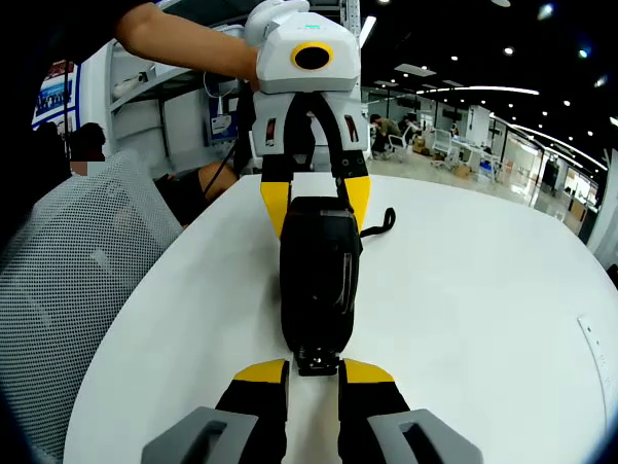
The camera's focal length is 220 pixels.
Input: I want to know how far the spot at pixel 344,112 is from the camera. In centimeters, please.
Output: Around 15.6 cm
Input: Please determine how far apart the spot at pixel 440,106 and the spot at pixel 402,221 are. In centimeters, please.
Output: Around 591.7 cm
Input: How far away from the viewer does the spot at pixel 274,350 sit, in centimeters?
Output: Around 13.6 cm
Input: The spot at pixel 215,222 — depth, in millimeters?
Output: Around 305 mm
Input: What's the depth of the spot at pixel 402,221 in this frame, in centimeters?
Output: Around 28.8 cm
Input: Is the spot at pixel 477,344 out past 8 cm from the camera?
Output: Yep
